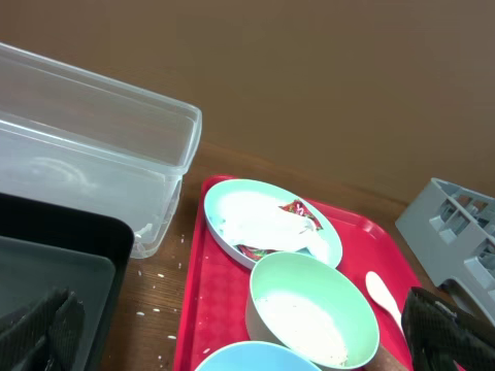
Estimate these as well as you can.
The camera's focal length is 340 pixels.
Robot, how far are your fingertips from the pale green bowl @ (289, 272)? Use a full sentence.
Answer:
The pale green bowl @ (289, 272) sits 247 mm from the gripper's fingertips.
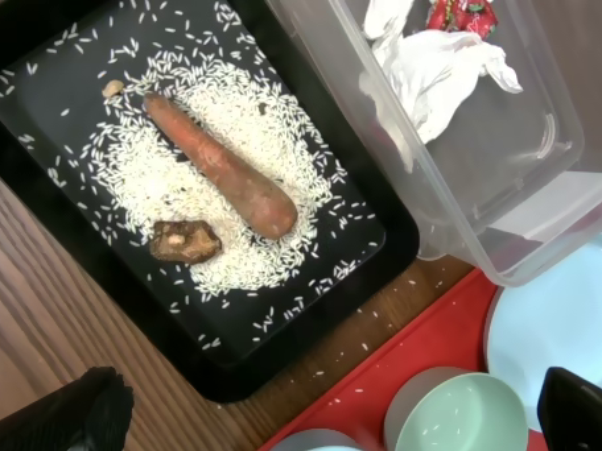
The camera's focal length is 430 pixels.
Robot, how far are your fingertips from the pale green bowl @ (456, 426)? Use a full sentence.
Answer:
The pale green bowl @ (456, 426) sits 316 mm from the gripper's fingertips.
